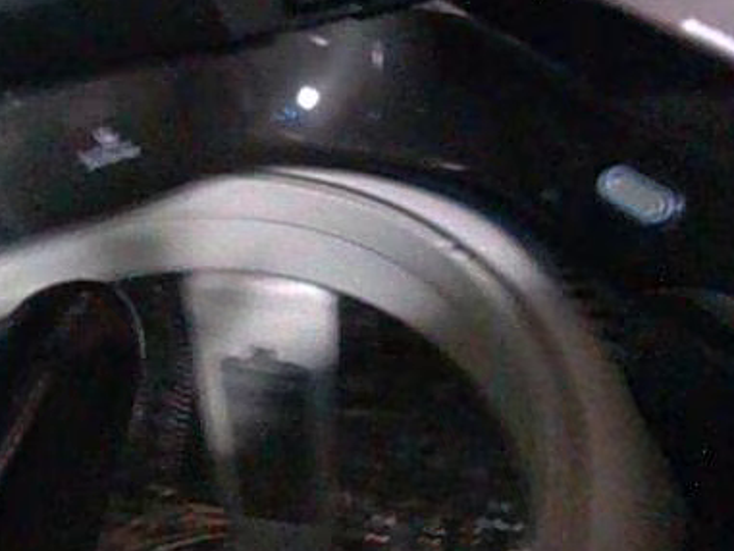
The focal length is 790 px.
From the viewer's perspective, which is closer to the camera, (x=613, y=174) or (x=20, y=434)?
(x=20, y=434)

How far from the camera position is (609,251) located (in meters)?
0.380

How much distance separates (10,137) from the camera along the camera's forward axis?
1.219 feet

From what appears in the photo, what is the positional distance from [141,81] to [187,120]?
33mm

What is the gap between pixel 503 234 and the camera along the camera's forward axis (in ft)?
1.430

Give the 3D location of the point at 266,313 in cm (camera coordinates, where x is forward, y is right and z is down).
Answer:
(55.2, -7.2, 2.7)

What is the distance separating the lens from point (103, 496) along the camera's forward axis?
9.0cm

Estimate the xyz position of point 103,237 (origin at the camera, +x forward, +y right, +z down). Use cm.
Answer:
(46.3, -16.1, -2.2)

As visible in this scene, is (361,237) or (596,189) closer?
(596,189)

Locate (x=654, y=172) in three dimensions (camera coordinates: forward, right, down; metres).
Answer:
(0.359, 0.130, -0.047)

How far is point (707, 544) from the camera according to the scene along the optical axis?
84mm

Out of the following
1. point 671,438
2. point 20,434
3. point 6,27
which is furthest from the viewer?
point 6,27

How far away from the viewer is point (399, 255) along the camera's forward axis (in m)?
0.491

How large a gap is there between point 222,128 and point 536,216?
0.176m

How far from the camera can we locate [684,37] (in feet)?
1.185

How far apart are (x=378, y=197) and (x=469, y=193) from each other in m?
0.056

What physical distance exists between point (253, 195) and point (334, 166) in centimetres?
5.7

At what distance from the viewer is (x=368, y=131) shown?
44.3 centimetres

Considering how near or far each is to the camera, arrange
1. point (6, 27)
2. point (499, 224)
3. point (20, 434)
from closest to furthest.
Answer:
1. point (20, 434)
2. point (6, 27)
3. point (499, 224)

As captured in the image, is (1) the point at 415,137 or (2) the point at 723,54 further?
(1) the point at 415,137

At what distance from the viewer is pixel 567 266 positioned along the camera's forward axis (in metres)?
0.405

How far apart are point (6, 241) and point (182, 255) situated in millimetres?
131

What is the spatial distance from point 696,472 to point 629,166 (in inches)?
12.01
